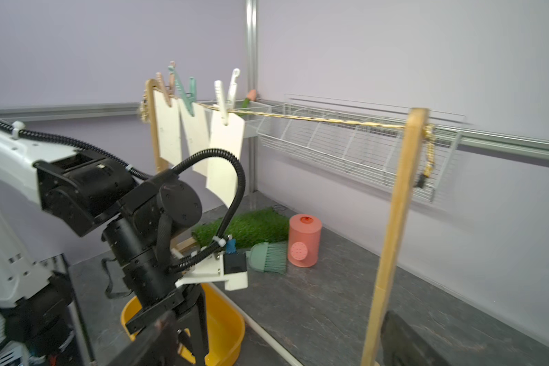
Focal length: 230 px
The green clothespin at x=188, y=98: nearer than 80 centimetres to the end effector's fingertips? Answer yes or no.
yes
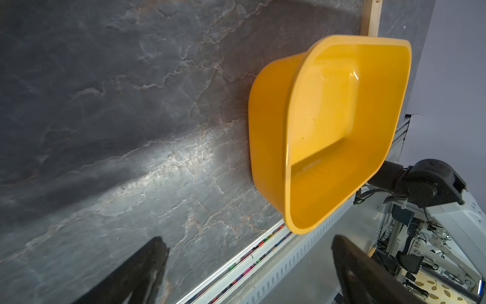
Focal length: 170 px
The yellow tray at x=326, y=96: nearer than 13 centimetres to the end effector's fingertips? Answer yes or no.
no
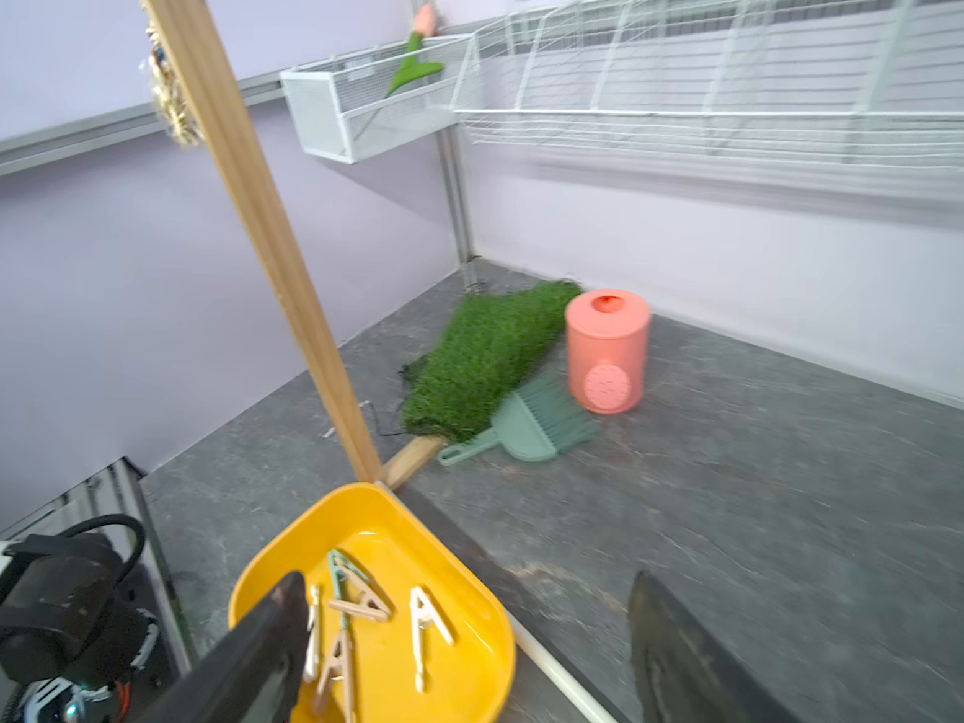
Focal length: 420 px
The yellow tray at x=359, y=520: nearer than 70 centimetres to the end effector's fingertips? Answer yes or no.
yes
